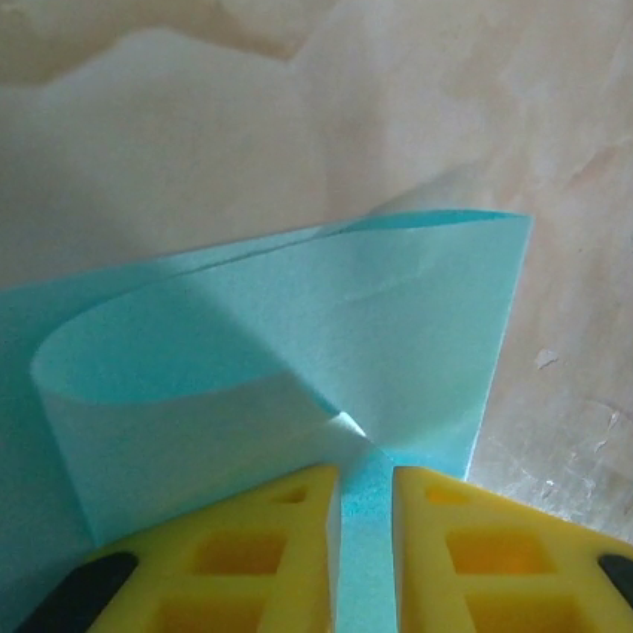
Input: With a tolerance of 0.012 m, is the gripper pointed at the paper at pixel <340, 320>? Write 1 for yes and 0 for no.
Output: 0
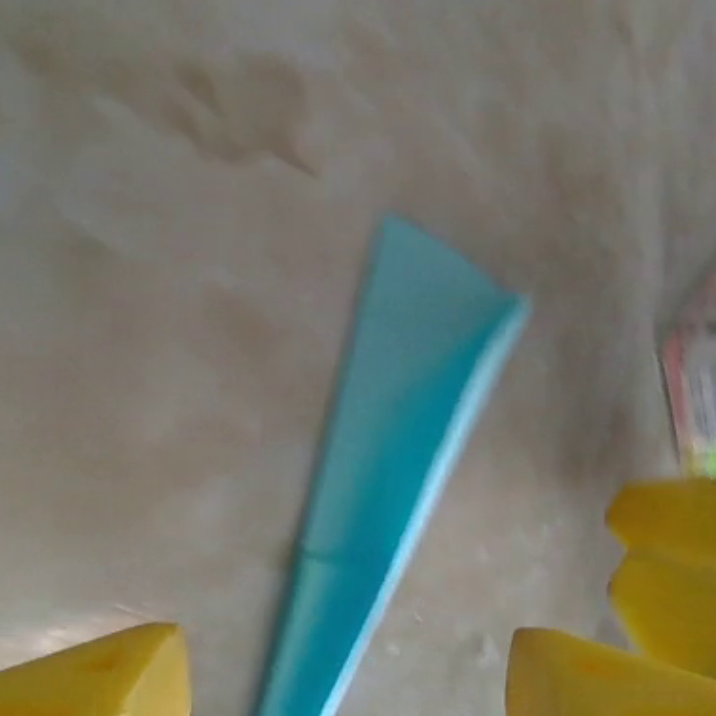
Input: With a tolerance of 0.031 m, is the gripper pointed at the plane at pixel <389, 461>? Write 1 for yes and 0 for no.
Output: 0
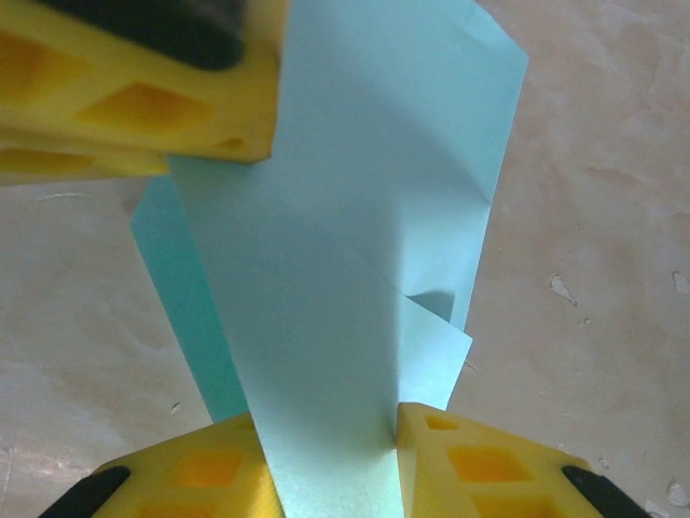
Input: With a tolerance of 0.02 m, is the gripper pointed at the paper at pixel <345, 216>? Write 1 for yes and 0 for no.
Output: 0
